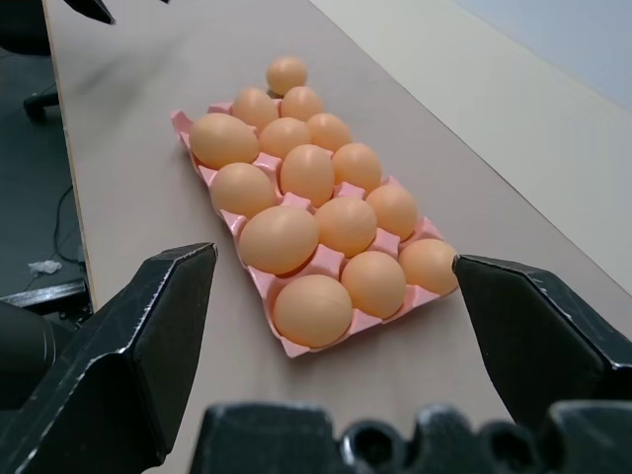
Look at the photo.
(1) Do you know how wide the egg at <312, 313> is in cm?
Solution: I'd say 4 centimeters.
